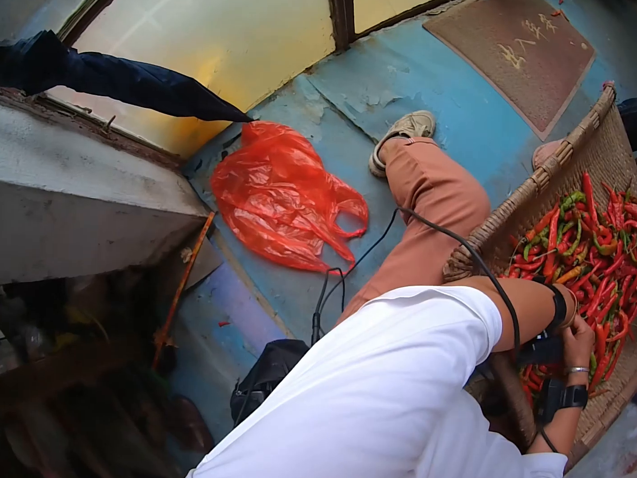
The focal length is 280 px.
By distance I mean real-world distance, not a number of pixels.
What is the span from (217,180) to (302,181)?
23.2 centimetres

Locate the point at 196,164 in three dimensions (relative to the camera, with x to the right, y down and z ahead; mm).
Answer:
(-378, -225, 775)

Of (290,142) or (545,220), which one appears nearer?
(545,220)

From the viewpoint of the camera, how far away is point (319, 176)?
0.697 m

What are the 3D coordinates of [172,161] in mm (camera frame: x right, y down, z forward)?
(-423, -220, 702)

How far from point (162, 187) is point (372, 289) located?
0.561 meters

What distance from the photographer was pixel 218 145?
0.772m

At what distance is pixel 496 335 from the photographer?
0.193 metres

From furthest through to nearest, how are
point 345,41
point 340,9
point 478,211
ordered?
point 345,41, point 340,9, point 478,211

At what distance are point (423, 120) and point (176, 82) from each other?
598 millimetres

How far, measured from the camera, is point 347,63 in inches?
28.15

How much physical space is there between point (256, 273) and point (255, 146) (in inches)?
13.64

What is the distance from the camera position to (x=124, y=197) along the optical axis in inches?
16.99

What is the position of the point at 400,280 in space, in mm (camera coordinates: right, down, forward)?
(103, 53, 340)

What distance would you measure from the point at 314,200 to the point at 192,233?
36.6 cm

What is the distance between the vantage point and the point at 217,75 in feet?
1.851

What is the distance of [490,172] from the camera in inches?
26.16

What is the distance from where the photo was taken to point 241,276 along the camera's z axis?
2.510ft

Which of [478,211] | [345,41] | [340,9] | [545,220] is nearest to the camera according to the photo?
[478,211]

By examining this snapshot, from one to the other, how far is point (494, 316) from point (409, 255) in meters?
0.156

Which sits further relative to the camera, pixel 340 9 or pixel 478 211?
pixel 340 9

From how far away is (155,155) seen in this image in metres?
0.623
